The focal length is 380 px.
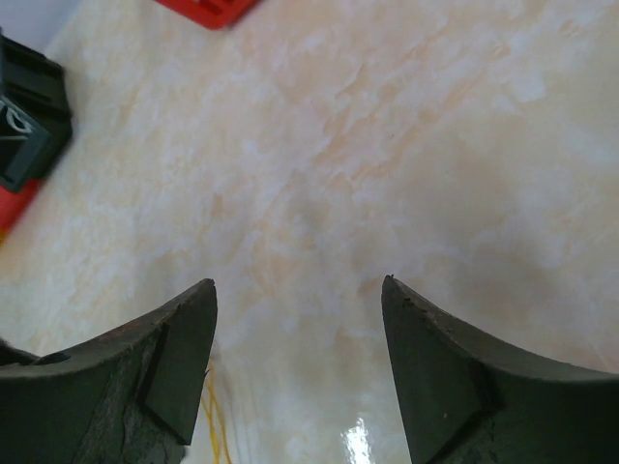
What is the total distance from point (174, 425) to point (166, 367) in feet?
0.061

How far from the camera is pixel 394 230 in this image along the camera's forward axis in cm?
21.1

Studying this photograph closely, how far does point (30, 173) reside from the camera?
1.612 ft

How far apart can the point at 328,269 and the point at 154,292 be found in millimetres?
182

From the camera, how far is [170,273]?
0.324 meters

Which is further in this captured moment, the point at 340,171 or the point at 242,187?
the point at 242,187

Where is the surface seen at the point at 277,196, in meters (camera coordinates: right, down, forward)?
(-0.023, -0.027, 0.265)

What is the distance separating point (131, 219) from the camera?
0.374 m

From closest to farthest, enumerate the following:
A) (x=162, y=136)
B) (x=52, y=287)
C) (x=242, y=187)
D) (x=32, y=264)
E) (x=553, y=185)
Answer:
(x=553, y=185) < (x=242, y=187) < (x=162, y=136) < (x=52, y=287) < (x=32, y=264)

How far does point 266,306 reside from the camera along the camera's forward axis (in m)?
0.256

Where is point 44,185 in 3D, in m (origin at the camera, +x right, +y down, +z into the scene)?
(-0.371, -0.070, 0.523)

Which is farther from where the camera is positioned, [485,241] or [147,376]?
[485,241]

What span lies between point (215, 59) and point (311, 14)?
0.104 metres

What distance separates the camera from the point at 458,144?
0.645 ft

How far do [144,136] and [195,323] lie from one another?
12.70 inches

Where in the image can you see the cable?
[210, 417]

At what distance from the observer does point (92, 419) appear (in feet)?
0.198

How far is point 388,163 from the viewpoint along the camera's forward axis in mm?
219
